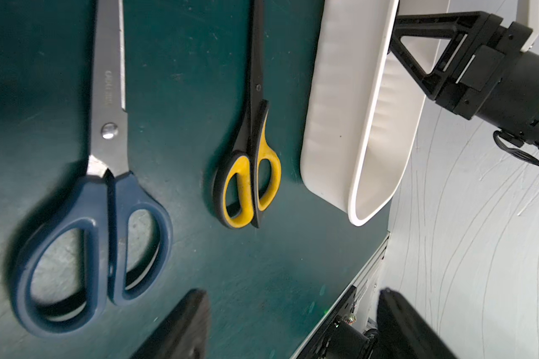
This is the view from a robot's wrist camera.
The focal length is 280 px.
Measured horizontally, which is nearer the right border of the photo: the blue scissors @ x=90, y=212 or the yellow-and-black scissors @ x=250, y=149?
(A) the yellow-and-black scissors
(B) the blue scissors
A
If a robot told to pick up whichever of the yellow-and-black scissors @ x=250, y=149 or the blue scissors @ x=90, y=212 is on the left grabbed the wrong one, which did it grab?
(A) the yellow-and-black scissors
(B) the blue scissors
A
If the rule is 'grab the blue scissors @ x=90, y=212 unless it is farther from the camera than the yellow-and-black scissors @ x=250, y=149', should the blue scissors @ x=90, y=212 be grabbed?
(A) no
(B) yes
B
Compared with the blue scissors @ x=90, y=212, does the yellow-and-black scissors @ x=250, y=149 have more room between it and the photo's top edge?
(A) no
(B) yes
A
